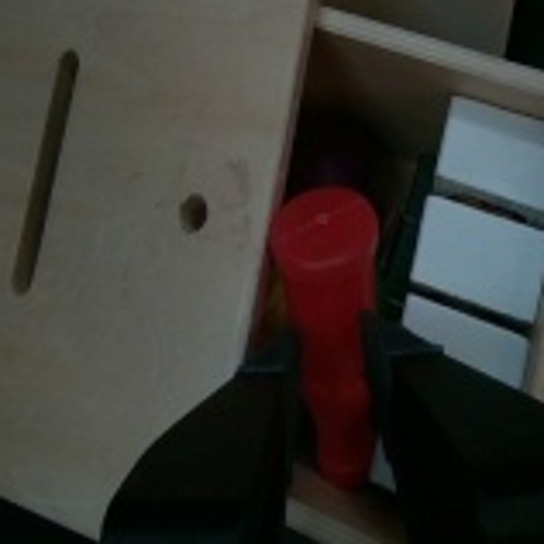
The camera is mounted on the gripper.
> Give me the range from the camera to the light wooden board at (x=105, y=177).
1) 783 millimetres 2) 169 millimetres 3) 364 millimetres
2) 169 millimetres
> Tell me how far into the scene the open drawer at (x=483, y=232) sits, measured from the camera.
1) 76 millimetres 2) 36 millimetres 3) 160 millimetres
3) 160 millimetres
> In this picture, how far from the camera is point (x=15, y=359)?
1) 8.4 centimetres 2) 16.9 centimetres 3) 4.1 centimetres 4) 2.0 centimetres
2) 16.9 centimetres
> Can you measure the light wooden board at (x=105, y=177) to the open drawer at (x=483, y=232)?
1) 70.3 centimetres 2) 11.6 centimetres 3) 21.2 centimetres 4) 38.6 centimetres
2) 11.6 centimetres
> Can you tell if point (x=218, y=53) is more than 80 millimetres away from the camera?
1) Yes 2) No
1) Yes
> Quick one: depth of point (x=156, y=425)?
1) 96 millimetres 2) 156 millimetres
2) 156 millimetres
